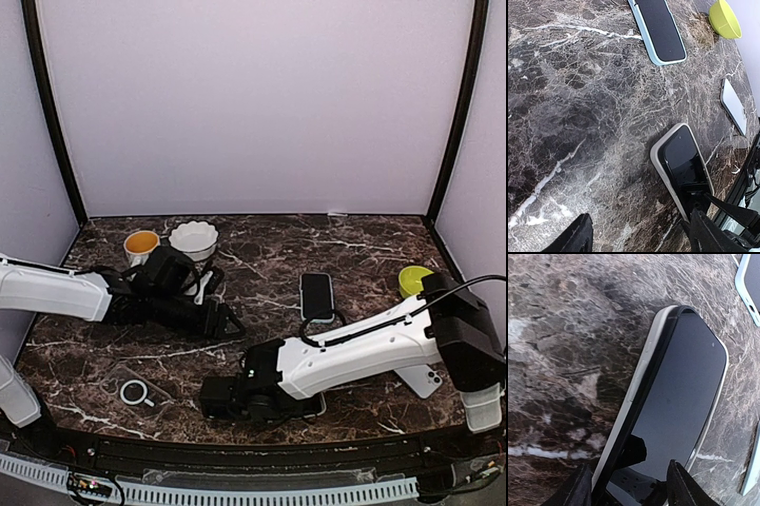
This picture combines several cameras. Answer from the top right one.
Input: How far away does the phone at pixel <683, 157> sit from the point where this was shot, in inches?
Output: About 8.8 inches
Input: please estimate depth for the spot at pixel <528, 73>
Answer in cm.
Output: About 13.3 centimetres
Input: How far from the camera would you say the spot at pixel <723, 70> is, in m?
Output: About 0.363 metres
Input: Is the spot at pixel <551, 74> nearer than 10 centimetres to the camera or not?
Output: No
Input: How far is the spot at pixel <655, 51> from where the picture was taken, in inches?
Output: About 8.4 inches
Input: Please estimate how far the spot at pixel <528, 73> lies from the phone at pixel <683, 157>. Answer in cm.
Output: About 20.0 centimetres
